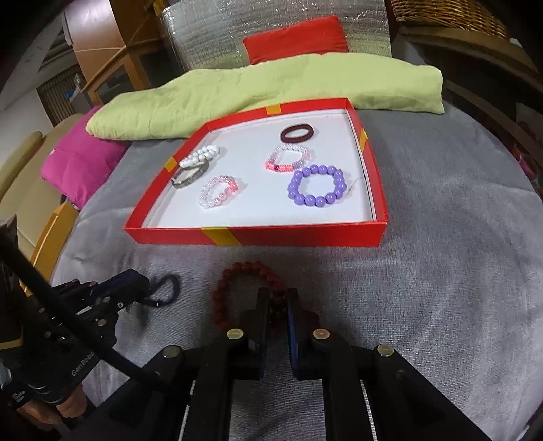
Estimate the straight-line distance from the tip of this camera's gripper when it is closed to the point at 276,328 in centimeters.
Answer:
2.3

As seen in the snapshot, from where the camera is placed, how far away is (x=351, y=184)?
0.191 m

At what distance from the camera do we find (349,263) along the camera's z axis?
0.147 meters

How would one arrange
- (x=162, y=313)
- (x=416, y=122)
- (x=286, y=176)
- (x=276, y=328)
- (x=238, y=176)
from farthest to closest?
(x=416, y=122) → (x=238, y=176) → (x=286, y=176) → (x=162, y=313) → (x=276, y=328)

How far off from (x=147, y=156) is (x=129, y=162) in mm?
77

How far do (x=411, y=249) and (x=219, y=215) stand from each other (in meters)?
0.181

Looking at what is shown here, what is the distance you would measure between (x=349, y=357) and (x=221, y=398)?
4.5 centimetres

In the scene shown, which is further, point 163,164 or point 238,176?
point 163,164

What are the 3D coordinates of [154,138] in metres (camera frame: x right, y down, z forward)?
(-0.295, -0.246, 0.403)

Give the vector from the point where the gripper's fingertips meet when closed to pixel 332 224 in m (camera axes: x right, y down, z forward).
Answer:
(0.037, -0.047, 0.007)

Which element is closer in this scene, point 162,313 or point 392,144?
point 162,313

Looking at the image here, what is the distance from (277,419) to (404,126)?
0.400m

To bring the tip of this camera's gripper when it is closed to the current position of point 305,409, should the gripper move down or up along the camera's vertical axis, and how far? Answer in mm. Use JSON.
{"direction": "down", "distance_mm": 70}

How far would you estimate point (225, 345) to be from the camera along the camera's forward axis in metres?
0.071

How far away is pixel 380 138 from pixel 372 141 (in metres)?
0.018

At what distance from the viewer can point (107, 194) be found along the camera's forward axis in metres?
0.361

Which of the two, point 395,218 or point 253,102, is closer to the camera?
point 395,218

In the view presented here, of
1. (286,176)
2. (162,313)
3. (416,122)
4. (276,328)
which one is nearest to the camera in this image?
(276,328)

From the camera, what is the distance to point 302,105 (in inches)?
11.63

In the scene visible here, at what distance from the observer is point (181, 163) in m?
0.280

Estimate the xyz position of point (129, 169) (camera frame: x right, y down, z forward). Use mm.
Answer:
(-359, -172, 398)

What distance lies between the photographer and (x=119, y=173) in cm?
40.8

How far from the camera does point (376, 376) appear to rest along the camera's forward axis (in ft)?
0.178

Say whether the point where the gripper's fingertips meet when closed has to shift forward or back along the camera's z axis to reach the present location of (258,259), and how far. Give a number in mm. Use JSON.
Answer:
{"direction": "forward", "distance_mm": 38}

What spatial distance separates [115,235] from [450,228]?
1.390 feet

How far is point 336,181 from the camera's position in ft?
0.620

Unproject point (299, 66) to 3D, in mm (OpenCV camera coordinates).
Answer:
(53, -372, 331)
